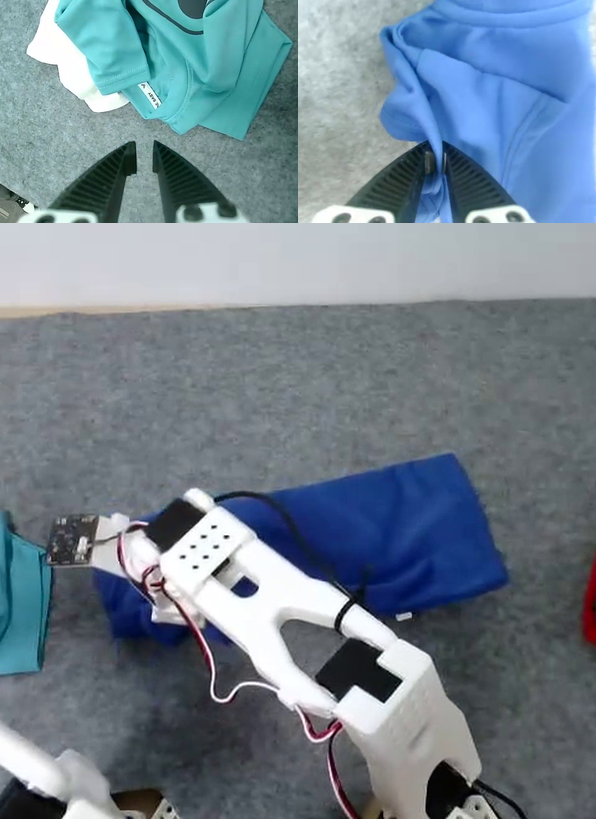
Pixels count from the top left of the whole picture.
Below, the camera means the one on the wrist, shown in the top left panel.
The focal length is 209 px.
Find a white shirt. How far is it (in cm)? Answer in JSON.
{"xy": [60, 55], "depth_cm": 22.8}
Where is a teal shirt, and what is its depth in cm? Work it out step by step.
Position in the image: (209, 70)
Edge pixels: (58, 69), (280, 69)
Span in the image = 280 - 58 = 222 px
Real span ≈ 23.0 cm
Depth = focal length * real span / span in the image = 209 * 23.0 / 222 = 21.7 cm
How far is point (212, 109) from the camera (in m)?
0.225
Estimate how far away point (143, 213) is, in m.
0.256
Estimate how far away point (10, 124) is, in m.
0.284
